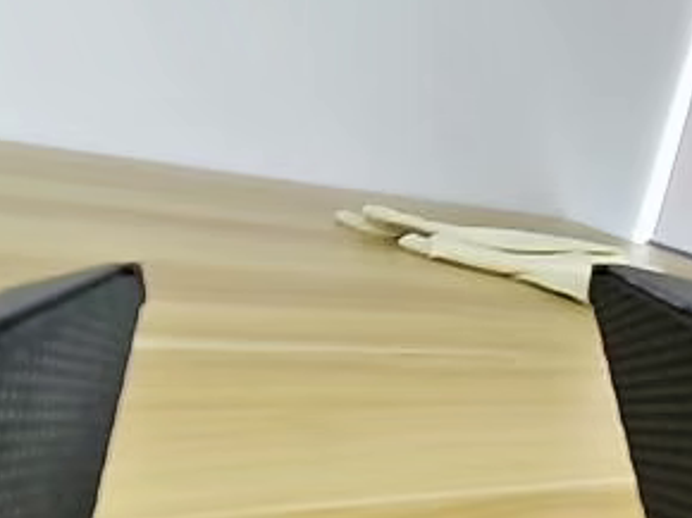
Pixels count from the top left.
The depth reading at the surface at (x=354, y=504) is 22 cm.
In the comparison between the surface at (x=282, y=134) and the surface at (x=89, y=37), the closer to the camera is the surface at (x=89, y=37).
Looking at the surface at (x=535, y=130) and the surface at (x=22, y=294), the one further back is the surface at (x=535, y=130).
